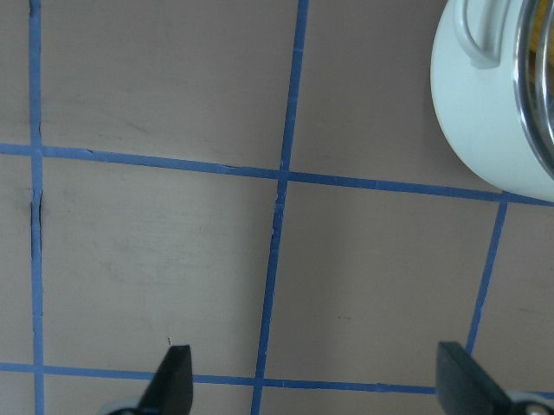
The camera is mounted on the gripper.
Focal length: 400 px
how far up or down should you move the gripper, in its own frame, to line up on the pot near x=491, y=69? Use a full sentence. In the gripper's frame, the vertical correction needed to align with the pot near x=491, y=69 is 14.0 cm up.
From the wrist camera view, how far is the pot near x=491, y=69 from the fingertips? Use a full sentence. The gap between the jaw tips and the pot is about 23.1 cm.
